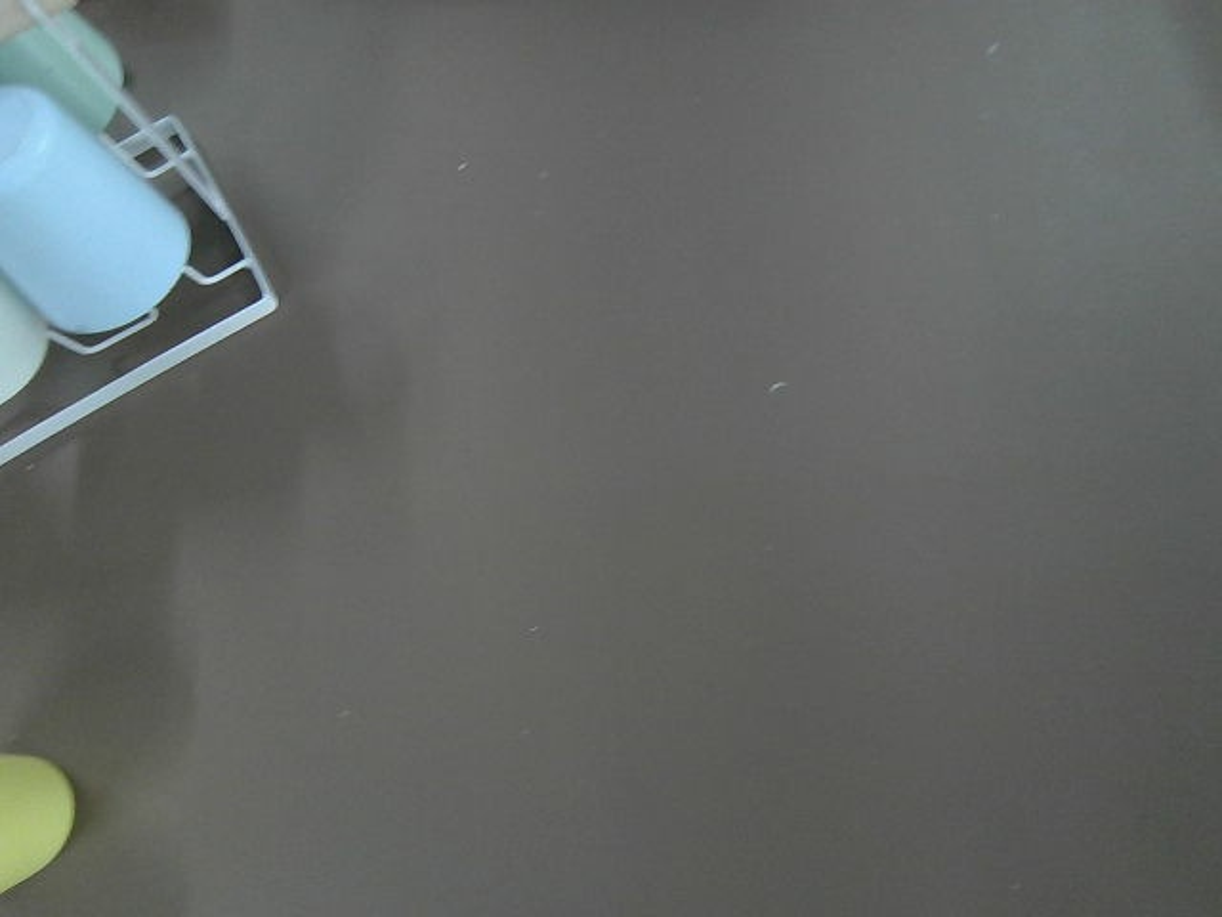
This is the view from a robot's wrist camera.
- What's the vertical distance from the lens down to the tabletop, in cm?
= 45.9
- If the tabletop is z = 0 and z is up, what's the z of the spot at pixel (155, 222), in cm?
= 10.5
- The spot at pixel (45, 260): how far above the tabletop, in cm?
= 12.4
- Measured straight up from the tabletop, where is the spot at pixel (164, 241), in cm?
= 9.9
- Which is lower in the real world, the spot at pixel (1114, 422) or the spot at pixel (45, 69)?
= spot at pixel (1114, 422)
